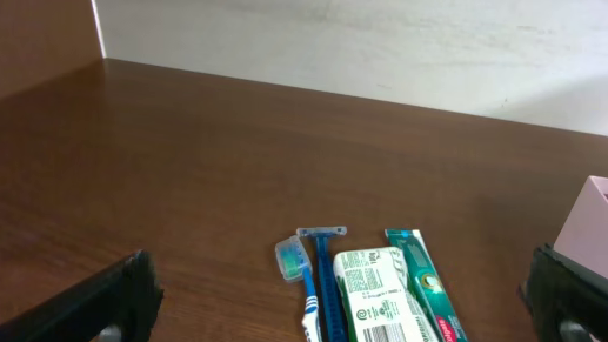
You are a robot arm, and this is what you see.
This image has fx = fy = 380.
How big is the sideways gap from the hand to the green toothpaste box seen at [427, 287], and which way? In centimeters, please. Round it. Use a full sentence.
For the fingers to line up with the green toothpaste box seen at [427, 287], the hand should shift 6 cm right.
How big is the sideways gap from the hand to the toothbrush seen at [293, 261], and which way? In centimeters, please. Round it. Use a full sentence.
For the fingers to line up with the toothbrush seen at [293, 261], the hand should shift 4 cm left.
How far is the green toothpaste box seen at [427, 287] in front of your fingers, counting only the direction they point? In centimeters, please. Round it. Use a full sentence.
To be level with the green toothpaste box seen at [427, 287], the gripper must still advance 14 cm.
find the forward offset of the toothbrush seen at [293, 261] from the fingertips along the gripper's pointing direction
In centimeters, please. Round it. Use a full sentence.
To be level with the toothbrush seen at [293, 261], the gripper must still advance 16 cm.
In the wrist cam, what up/down offset separates the end effector's pointing axis from the green toothpaste box seen at [427, 287]? In centimeters, please. Round it. Use a full sentence.
The TCP, moving up or down in the tool frame to center on the green toothpaste box seen at [427, 287], needs to go 16 cm down.
